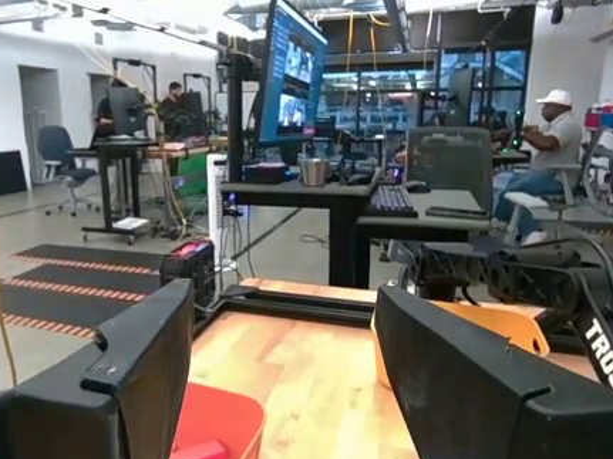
- deeper of the surface at [448, 317] and the surface at [212, 245]: the surface at [212, 245]
- sensor-to-surface at [474, 428] distance: 0.073 m
- the surface at [441, 346] camera range: 0.081 m
- est. distance the surface at [553, 64] to the surface at [43, 203]: 6.448 m
- the surface at [367, 400] depth estimate: 0.596 m
- the surface at [553, 64] depth from viewpoint: 5.736 m
- depth to the surface at [43, 203]: 5.515 m
- dist the surface at [441, 346] to the surface at [474, 428]: 0.013 m
